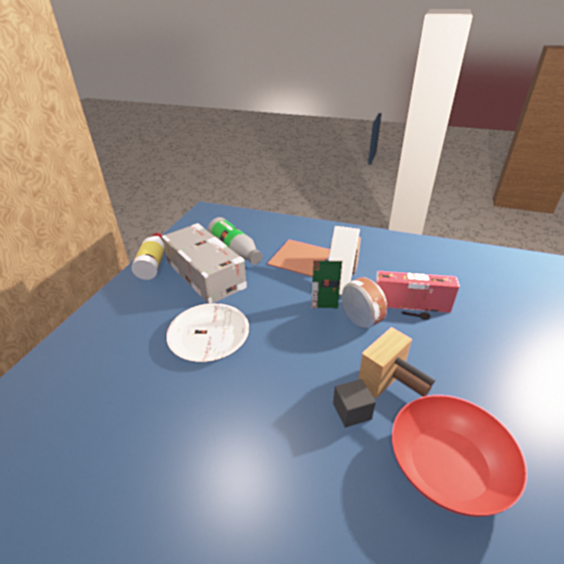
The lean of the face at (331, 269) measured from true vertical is 0°.
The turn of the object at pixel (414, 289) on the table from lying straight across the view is 8°.
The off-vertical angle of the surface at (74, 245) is 0°.
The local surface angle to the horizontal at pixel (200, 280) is 89°.
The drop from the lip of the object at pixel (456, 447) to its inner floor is 3.4cm.
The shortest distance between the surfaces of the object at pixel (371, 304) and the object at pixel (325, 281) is 0.6cm.
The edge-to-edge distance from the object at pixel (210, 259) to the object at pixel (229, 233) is 2.9cm.
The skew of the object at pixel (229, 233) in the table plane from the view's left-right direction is 53°.
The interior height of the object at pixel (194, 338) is 1.1cm.
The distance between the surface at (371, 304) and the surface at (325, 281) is 9.7cm.
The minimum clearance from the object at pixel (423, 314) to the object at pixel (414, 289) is 0.7cm.
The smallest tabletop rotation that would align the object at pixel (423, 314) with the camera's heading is 74°.
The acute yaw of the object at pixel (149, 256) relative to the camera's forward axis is 1°.
